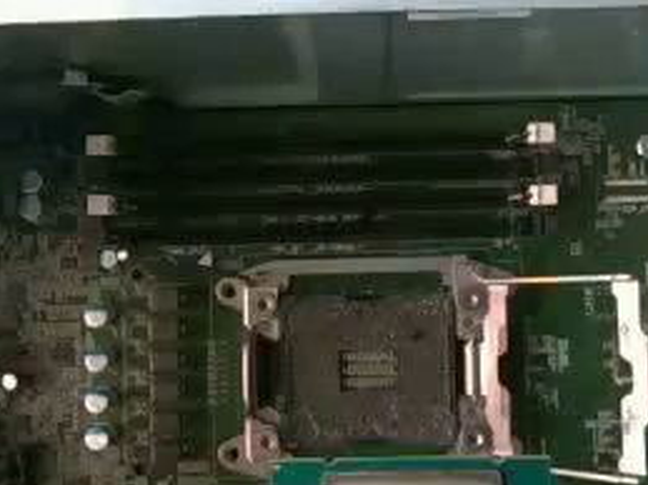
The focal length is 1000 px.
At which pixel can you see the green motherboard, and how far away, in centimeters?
(31, 423), 34.6 centimeters

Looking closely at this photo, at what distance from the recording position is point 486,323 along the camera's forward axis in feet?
1.087

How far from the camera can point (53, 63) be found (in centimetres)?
29.5

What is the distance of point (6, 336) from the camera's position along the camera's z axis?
1.142ft

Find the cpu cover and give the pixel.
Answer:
(631, 326)

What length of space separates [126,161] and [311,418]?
0.357ft

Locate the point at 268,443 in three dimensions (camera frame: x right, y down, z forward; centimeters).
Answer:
(-1.8, 6.7, 33.6)

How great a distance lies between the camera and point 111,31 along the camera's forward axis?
0.264m

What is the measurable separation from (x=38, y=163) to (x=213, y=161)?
0.061 meters

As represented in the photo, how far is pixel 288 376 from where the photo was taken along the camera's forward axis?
0.339 m

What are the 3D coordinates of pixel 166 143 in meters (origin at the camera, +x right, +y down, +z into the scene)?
(-0.055, -0.035, 0.348)

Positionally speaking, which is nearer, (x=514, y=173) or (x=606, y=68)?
(x=606, y=68)

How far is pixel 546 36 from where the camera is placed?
10.19 inches

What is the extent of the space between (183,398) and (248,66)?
116 millimetres

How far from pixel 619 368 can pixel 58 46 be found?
0.209 m

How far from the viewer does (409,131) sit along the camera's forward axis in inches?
13.49

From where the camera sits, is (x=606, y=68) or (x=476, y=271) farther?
(x=476, y=271)

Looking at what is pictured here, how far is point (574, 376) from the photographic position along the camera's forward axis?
0.338 meters
